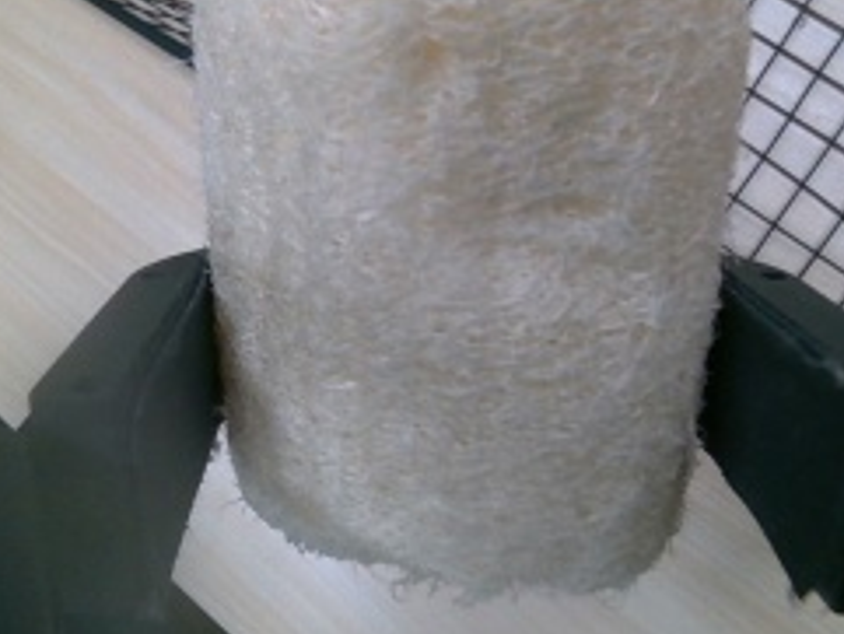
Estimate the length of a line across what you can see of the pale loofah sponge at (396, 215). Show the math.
Actual size ~ 5.1 cm
Edges: (211, 215), (723, 215)
Apparent size = 723 - 211 = 512 px
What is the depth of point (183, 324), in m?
0.083
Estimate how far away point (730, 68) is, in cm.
6.8
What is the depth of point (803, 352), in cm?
7.5
